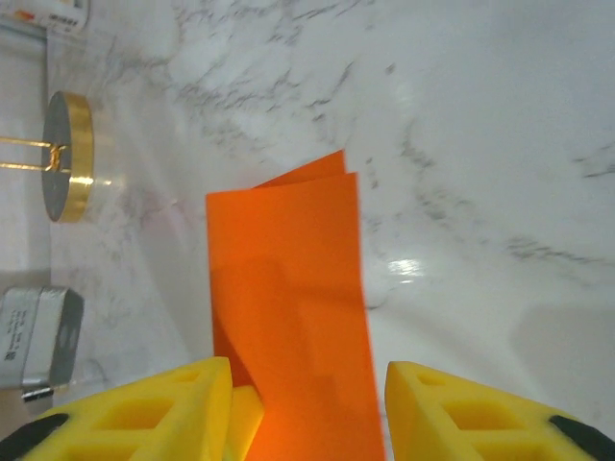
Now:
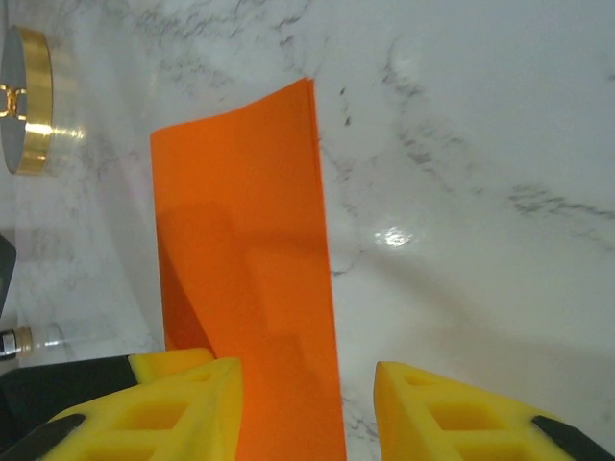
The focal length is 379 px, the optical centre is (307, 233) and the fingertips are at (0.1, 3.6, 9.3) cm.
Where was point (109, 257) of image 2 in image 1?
[152, 297]
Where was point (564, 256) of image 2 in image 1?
[552, 292]
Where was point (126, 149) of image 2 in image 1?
[170, 200]
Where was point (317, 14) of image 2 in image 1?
[345, 98]
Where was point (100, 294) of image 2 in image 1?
[143, 331]
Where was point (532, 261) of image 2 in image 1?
[529, 297]
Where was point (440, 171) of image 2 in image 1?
[452, 225]
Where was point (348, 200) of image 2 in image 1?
[378, 248]
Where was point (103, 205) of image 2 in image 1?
[146, 249]
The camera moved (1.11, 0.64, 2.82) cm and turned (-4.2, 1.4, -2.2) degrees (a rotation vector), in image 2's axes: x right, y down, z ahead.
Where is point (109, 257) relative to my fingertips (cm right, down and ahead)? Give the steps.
Match in image 1: (152, 297)
Lens distortion: small
Without the rotation = (152, 297) rotated by (4.2, -1.4, 2.2) degrees = (141, 263)
Disparity in x = 141 - 109 = 32 px
Pixels from centre = 141 - 307 = -166 px
Depth = (focal length * move right - pixels from centre * move ahead) / disparity = (379 * 1.11 - (-166) * 2.82) / 32 = (420.69 - (-468.12)) / 32 = 888.81 / 32 = 27.8 cm
Right of the camera: about -14.7 cm
Down from the camera: about 1.8 cm
From the fingertips = (right, down, depth) - fingertips = (-14.7, 1.8, 27.8) - (0.1, 3.6, 9.3) = (-14.8, -1.8, 18.5) cm
Between the fingers? no
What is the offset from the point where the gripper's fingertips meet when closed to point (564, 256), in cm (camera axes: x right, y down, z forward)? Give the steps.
Match in image 1: (552, 292)
Lens distortion: small
Without the rotation = (552, 292) rotated by (4.2, -1.4, 2.2) degrees = (535, 272)
Disparity in x = 535 - 564 = -29 px
Pixels from centre = 535 - 307 = 228 px
Depth = (focal length * move right - pixels from centre * move ahead) / disparity = (379 * 1.11 - 228 * 2.82) / (-29) = (420.69 - 642.96) / (-29) = -222.27 / (-29) = 7.7 cm
Right of the camera = (x - centre x) * depth / focal length = (564 - 307) * 7.7 / 379 = 5.2 cm
Down from the camera = (y - centre y) * depth / focal length = (256 - 233) * 7.7 / 379 = 0.5 cm
From the fingertips = (right, down, depth) - fingertips = (5.2, 0.5, 7.7) - (0.1, 3.6, 9.3) = (5.1, -3.1, -1.6) cm
Between the fingers? no
